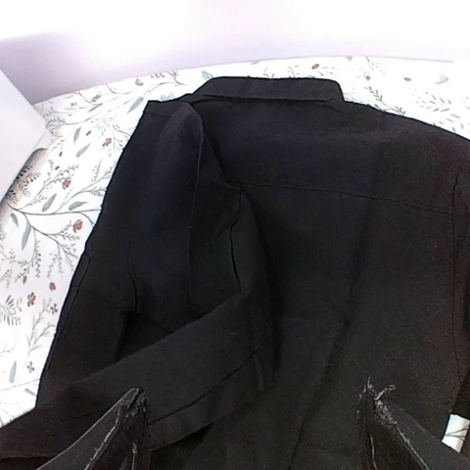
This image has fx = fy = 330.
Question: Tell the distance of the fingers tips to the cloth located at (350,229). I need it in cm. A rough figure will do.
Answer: 18

